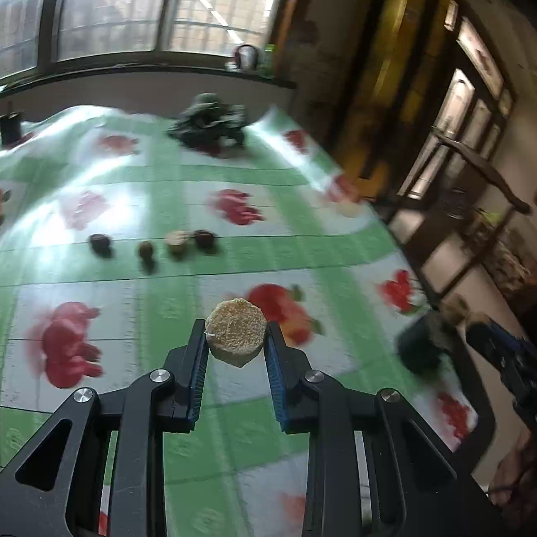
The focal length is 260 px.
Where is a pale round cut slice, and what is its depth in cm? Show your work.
Position in the image: (237, 326)
Opposite edges: (218, 358), (252, 304)
Size in pixels = √((252 - 218)² + (358 - 304)²) = 64 px
Actual size ≈ 2.8 cm
Distance = focal length × actual size / size in pixels = 260 × 2.8 / 64 = 11.4 cm
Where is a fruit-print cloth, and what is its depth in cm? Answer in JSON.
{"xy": [341, 311], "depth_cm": 27.8}
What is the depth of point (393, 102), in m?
1.006
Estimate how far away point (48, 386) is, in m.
0.158
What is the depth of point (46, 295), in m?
0.214
